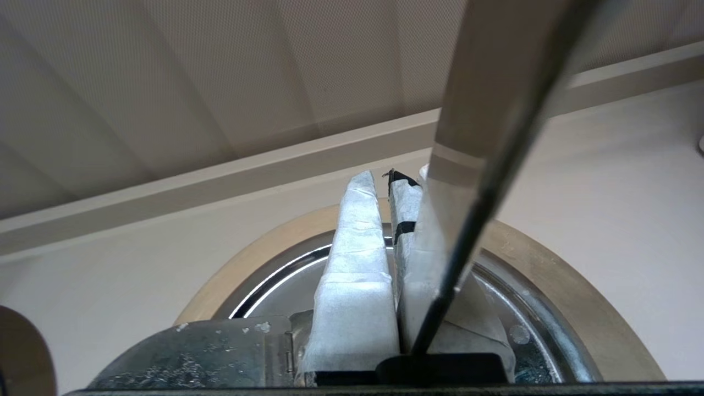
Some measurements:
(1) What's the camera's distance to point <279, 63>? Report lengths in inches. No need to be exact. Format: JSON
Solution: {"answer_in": 10}
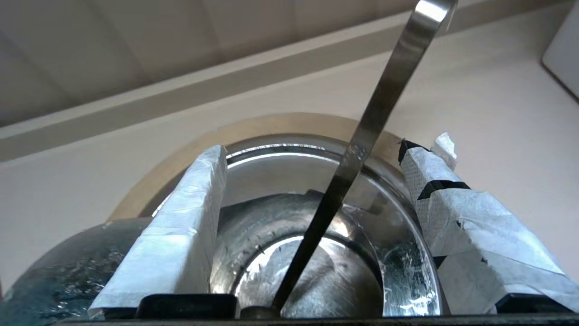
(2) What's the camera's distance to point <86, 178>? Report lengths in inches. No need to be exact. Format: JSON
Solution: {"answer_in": 11}
